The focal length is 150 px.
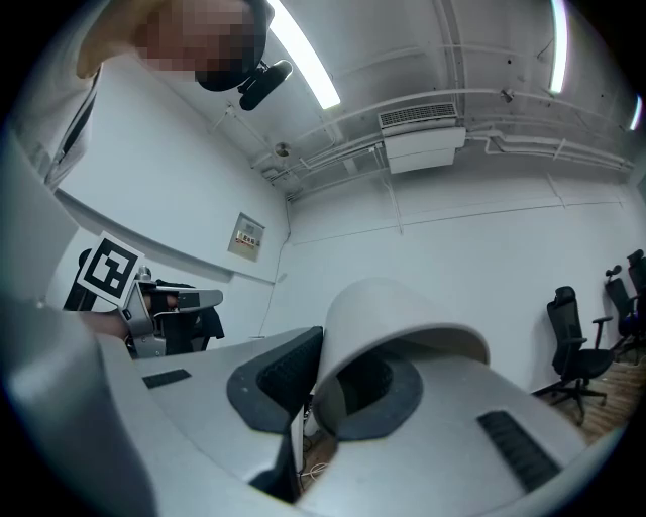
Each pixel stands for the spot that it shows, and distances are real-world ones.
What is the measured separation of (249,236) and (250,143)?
53.22 inches

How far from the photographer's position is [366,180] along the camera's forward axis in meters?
2.218

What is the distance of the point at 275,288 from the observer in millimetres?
2196

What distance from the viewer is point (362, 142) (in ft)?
5.664

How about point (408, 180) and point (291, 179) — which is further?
point (291, 179)

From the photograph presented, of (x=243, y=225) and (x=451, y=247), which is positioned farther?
(x=243, y=225)

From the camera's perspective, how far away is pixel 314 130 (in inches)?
58.35

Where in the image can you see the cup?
(393,324)

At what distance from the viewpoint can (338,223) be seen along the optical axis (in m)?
2.200

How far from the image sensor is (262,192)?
2.202 meters

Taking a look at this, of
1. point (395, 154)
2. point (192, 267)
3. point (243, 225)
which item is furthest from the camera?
point (243, 225)

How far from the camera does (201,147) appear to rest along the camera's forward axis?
1.305m

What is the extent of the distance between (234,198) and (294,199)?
1.204 meters

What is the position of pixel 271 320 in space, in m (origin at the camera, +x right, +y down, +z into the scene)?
(-0.780, 0.927, 1.993)

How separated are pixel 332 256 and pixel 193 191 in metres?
1.867

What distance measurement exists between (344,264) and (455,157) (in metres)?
2.331

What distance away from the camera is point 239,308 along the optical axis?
1699 mm

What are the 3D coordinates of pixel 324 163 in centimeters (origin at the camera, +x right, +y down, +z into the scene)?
(-2.4, -136.2, 205.8)
